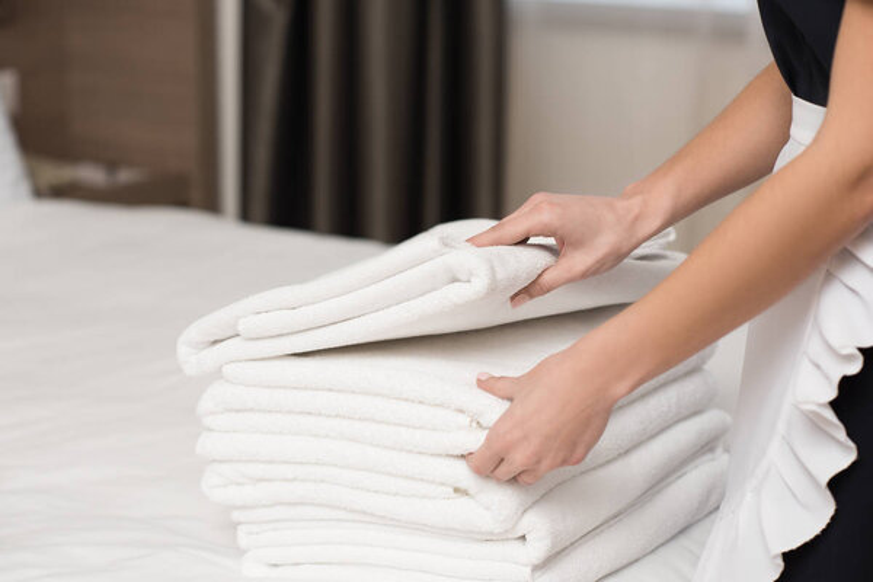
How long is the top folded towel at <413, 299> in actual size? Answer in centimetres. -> It measures roughly 44.0 centimetres.
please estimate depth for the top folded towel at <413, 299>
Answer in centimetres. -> It's roughly 157.8 centimetres from the lens.
